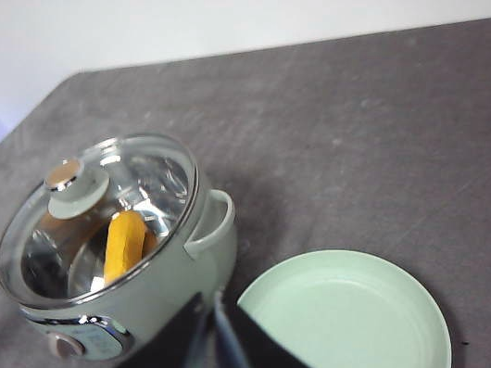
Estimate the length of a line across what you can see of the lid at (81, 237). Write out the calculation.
Actual size ≈ 23.0 cm
Edges: (26, 305), (165, 136)
Size in the image = √((165 − 26)² + (305 − 136)²) = 219 px
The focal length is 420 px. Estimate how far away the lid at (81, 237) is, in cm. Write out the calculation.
Distance = focal length × actual size / size in the image = 420 × 23.0 / 219 = 44.1 cm
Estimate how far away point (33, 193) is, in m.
0.492
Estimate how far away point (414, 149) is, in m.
0.508
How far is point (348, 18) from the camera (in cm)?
70.8
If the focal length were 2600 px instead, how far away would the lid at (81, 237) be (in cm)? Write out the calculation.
Distance = focal length × actual size / size in the image = 2600 × 23.0 / 219 = 273.1 cm
